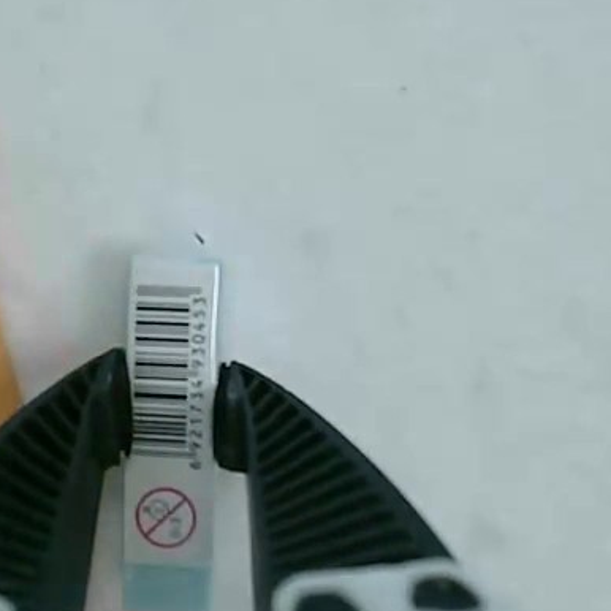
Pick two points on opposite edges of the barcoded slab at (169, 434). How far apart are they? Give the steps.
Physical size ≈ 1.5 cm
Endpoints: (133, 434), (210, 436)
Size in the image = √((210 − 133)² + (436 − 434)²) = 77 px
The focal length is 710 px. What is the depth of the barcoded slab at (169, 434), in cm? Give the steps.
Depth = focal length × physical size ÷ size in the image = 710 × 1.5 ÷ 77 = 13.8 cm
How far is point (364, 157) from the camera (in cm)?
14.0
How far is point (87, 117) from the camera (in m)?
0.144
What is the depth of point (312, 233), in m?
0.141
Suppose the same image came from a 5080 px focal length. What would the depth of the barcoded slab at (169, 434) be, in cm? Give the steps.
Depth = focal length × physical size ÷ size in the image = 5080 × 1.5 ÷ 77 = 99.0 cm
